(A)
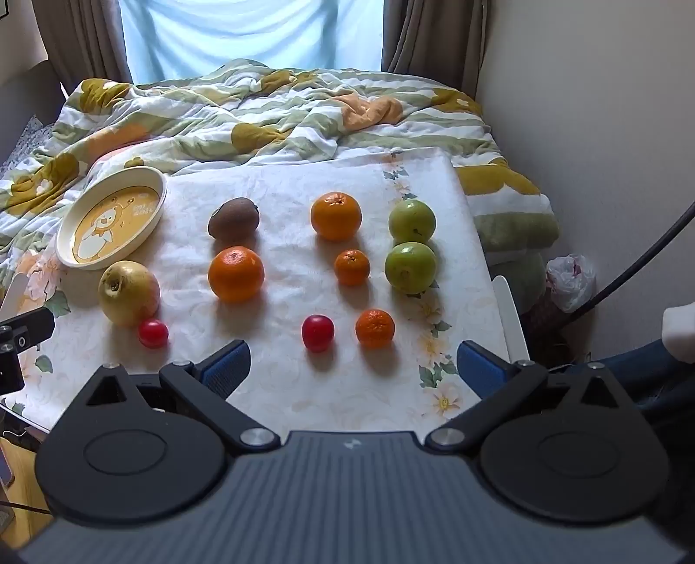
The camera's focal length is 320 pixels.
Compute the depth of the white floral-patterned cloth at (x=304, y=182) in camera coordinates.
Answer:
Roughly 43.3 centimeters
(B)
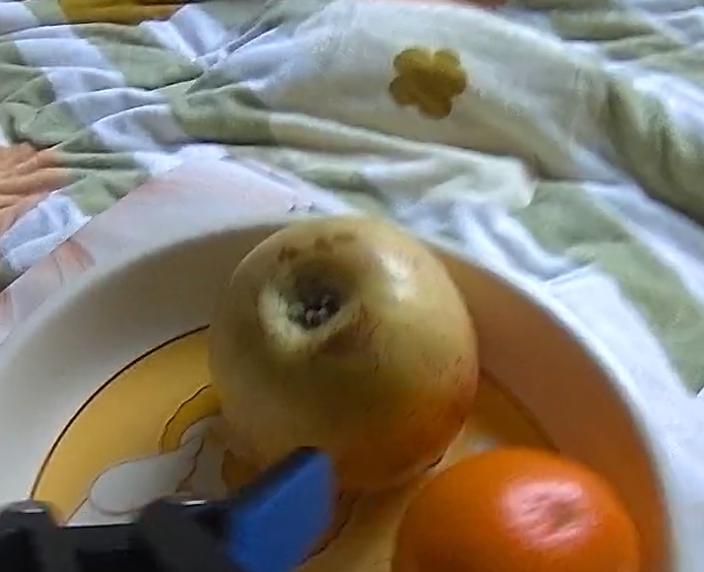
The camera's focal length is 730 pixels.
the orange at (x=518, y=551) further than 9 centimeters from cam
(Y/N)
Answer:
Y
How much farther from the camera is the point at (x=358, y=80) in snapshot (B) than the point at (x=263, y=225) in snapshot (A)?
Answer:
20.9 centimeters
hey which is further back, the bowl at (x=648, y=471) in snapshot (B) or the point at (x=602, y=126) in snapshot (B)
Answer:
The point at (x=602, y=126) in snapshot (B)
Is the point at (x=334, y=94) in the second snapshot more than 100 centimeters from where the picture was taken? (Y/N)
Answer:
N
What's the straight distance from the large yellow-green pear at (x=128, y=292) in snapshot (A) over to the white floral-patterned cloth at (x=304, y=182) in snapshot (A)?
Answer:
Roughly 27.0 centimeters
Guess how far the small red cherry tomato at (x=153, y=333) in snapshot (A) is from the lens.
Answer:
Roughly 26.7 centimeters
